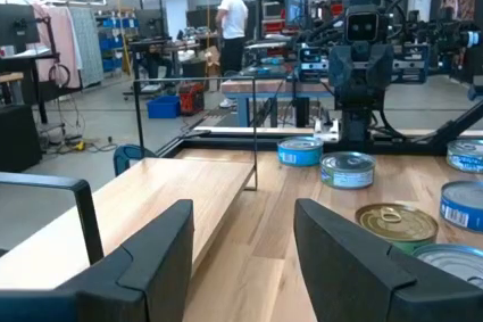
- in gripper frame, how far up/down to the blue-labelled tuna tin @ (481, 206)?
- down 14.7 cm
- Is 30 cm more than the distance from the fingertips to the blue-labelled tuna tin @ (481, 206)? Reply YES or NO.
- NO
